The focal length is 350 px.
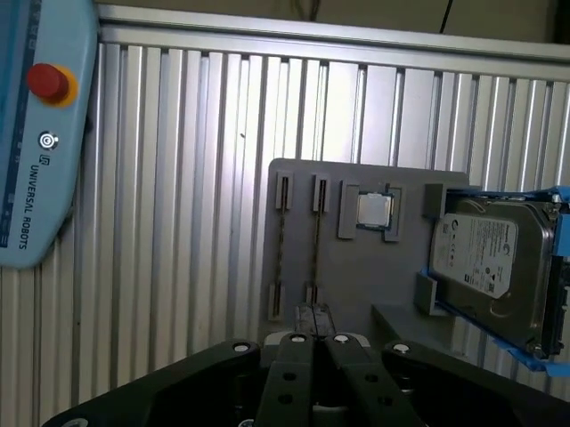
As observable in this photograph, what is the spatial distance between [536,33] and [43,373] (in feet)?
2.066

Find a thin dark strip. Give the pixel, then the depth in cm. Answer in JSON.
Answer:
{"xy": [316, 249], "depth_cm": 35.5}

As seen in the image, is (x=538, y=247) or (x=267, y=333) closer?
(x=538, y=247)

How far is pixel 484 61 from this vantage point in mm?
357

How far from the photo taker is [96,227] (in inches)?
14.17

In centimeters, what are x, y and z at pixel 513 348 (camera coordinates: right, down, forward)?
(15.8, 9.1, 24.2)

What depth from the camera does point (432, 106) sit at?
361mm

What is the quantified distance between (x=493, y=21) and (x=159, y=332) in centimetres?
47.5

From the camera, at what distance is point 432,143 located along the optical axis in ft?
1.191

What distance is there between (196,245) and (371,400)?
308mm

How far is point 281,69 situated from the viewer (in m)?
0.352

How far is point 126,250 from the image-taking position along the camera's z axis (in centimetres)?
36.1

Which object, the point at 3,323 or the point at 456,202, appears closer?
the point at 456,202

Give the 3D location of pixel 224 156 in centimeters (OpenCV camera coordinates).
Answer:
(-6.2, -6.3, 35.7)

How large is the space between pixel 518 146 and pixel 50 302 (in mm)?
517

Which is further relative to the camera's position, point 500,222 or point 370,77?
point 370,77

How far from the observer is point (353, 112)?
35.7 cm

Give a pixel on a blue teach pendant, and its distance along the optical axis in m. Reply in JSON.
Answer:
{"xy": [35, 133], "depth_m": 0.316}

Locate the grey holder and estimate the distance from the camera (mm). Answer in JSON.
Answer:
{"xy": [356, 267], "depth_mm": 362}

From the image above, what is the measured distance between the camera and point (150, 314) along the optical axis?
369 mm

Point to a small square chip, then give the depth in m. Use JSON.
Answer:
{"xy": [374, 209], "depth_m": 0.350}
